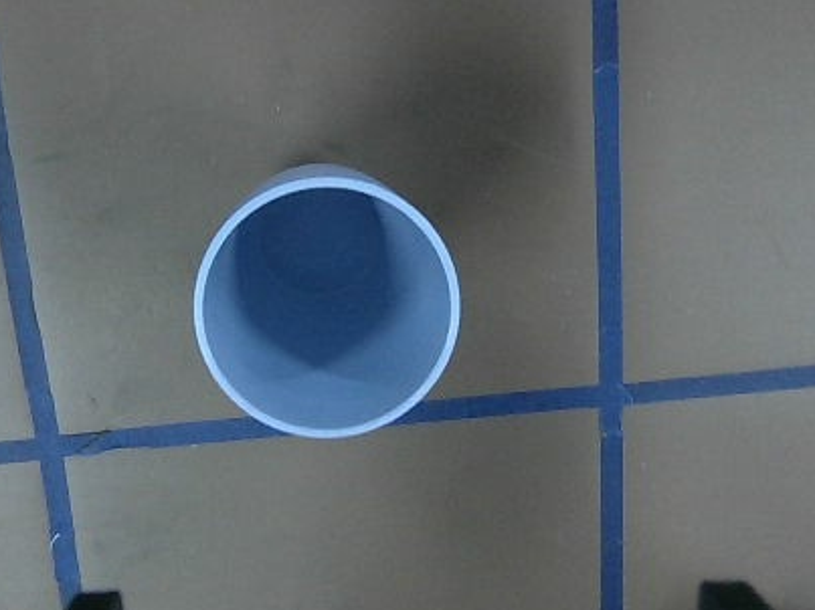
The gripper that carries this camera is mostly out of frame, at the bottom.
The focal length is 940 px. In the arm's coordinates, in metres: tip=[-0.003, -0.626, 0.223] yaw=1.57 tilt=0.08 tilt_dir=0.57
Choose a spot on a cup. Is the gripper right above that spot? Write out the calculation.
Cup: at (328, 301)
Spot straight below the gripper: (346, 333)
Offset right in the picture ≈ -0.005 m
Offset up in the picture ≈ 0.006 m
Picture right, in the arm's axes = (cos(yaw), sin(yaw)) = (cos(1.57), sin(1.57)) = (0.001, 1.000)
Picture up, in the arm's axes = (-sin(yaw), cos(yaw)) = (-1.000, 0.001)
Move = offset right * picture right + offset up * picture up = -0.005 * (0.001, 1.000) + 0.006 * (-1.000, 0.001) = (-0.006, -0.005) m
New position = tip + move = (-0.003, -0.626) + (-0.006, -0.005) = (-0.009, -0.631) m
Length of the move = sqrt((-0.006)^2 + (-0.005)^2) = 0.008 m
Lined up (within 0.02 m)? 0.008 < 0.02, so yes
